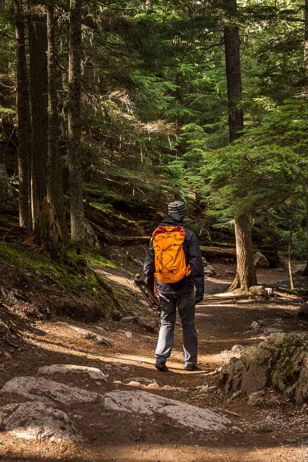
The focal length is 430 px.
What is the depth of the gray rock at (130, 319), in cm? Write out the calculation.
Opposite edges: (120, 320), (138, 318)
True size ≈ 38.8 cm
Apparent size = √((138 − 120)² + (320 − 318)²) = 18 px
Distance from the camera = focal length × true size ÷ apparent size = 430 × 38.8 ÷ 18 = 926.9 cm
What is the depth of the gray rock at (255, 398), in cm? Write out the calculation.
Opposite edges: (248, 398), (264, 398)
True size ≈ 17.7 cm
Apparent size = 264 − 248 = 16 px
Distance from the camera = focal length × true size ÷ apparent size = 430 × 17.7 ÷ 16 = 475.7 cm
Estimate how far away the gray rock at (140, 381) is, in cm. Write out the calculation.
Opposite edges: (126, 378), (156, 383)
True size ≈ 37.2 cm
Apparent size = √((156 − 126)² + (383 − 378)²) = 30 px
Distance from the camera = focal length × true size ÷ apparent size = 430 × 37.2 ÷ 30 = 533.2 cm
